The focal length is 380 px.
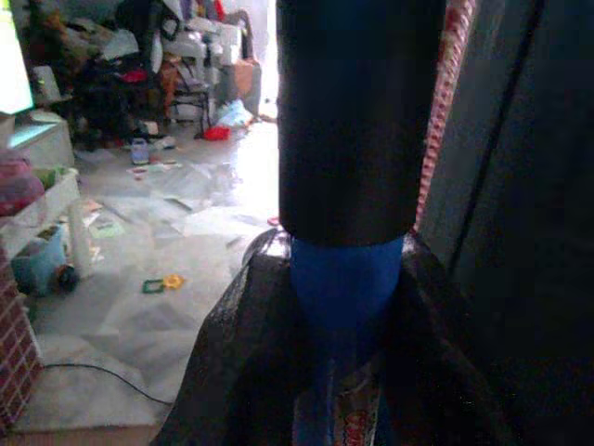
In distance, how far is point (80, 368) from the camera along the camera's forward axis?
1.018 m

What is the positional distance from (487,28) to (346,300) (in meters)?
0.724

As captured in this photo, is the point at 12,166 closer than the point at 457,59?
No

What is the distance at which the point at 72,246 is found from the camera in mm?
1277

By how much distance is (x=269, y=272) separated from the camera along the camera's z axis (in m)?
0.071

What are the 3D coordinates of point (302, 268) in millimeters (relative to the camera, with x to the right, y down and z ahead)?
(1, 8, 63)

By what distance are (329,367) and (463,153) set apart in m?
0.759

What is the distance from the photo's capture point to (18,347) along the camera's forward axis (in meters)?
0.882

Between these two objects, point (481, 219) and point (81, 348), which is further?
point (81, 348)

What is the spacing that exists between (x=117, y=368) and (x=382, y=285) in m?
1.159

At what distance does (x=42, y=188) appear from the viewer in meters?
1.049

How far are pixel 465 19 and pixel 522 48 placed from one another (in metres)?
0.116

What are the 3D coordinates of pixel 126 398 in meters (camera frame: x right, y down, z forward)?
(-0.436, 0.451, 0.953)

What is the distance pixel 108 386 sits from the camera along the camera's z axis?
0.977m

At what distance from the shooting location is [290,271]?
0.066 metres

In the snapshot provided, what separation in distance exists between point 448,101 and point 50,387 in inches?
45.17

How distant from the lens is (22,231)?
0.947 metres

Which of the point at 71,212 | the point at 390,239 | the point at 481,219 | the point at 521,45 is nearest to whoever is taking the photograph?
the point at 390,239

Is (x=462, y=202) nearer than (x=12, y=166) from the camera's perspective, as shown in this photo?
Yes

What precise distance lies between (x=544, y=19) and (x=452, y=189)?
12.51 inches

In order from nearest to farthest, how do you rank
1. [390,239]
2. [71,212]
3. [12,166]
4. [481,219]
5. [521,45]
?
[390,239]
[521,45]
[481,219]
[12,166]
[71,212]

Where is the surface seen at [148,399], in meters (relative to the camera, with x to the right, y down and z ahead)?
(-0.381, 0.455, 0.956)

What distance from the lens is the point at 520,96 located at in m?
0.673
